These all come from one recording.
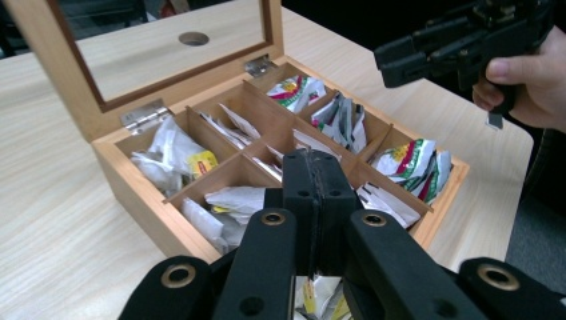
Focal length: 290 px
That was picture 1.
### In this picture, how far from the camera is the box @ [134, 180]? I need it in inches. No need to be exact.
8

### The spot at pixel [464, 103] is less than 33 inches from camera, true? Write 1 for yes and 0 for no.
1

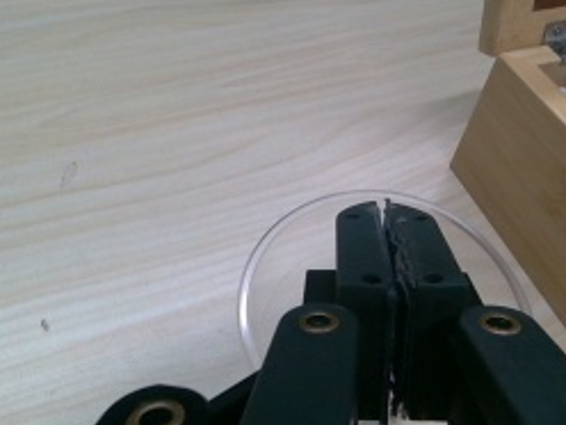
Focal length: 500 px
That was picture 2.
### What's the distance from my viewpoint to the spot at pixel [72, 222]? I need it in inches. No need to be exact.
10

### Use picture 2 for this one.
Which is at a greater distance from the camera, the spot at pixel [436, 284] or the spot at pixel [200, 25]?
spot at pixel [200, 25]

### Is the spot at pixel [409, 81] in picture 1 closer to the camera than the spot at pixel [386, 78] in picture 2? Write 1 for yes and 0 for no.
1

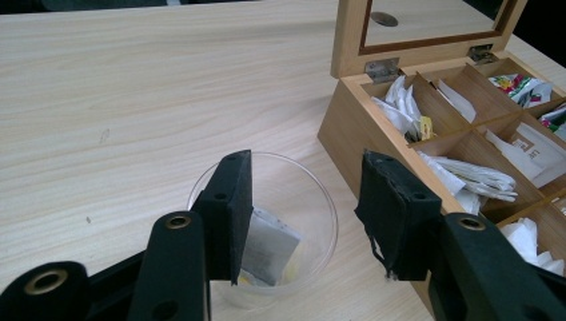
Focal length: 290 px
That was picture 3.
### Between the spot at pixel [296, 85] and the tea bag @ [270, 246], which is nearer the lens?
tea bag @ [270, 246]

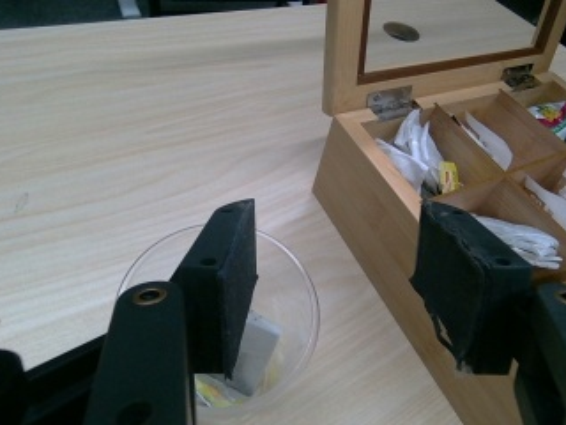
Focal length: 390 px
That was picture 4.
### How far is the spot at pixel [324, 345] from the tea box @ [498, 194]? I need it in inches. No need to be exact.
6

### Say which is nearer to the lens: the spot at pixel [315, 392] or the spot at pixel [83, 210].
spot at pixel [315, 392]

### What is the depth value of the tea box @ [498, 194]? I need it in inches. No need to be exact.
9

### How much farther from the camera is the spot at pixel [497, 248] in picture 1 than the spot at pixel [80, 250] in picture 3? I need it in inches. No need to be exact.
4

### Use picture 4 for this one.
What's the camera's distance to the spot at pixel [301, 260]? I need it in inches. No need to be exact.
10

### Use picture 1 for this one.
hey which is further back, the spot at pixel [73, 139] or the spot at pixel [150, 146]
spot at pixel [73, 139]

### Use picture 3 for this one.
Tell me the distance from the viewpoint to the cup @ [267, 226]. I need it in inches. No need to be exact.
7

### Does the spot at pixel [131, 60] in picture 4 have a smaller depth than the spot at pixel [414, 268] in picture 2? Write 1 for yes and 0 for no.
0

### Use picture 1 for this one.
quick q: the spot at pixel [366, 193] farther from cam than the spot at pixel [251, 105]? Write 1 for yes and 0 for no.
0

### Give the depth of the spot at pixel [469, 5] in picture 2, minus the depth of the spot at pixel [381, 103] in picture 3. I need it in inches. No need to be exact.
6

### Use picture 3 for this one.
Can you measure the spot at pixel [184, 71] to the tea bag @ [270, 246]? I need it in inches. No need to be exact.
9

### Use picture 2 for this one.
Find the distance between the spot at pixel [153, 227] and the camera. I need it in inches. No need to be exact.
9

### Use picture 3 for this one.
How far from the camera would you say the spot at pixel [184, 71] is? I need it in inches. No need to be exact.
13

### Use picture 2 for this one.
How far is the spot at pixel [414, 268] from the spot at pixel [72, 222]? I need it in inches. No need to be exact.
8

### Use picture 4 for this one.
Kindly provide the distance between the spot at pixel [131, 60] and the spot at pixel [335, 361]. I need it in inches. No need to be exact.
13

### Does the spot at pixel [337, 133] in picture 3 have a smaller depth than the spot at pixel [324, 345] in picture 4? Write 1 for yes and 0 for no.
0

